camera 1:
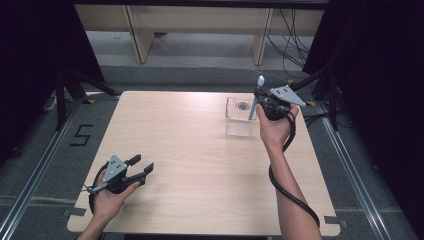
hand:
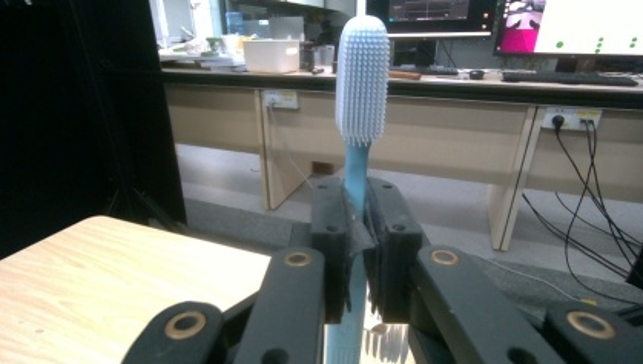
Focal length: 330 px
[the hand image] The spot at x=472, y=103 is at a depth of 1.25 m.
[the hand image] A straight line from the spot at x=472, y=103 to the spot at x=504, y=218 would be 0.52 m long.
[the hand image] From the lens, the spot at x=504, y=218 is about 1.41 m away.
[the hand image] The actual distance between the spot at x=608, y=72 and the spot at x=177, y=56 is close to 1.91 m.
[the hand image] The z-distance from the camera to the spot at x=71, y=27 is 1.10 m.
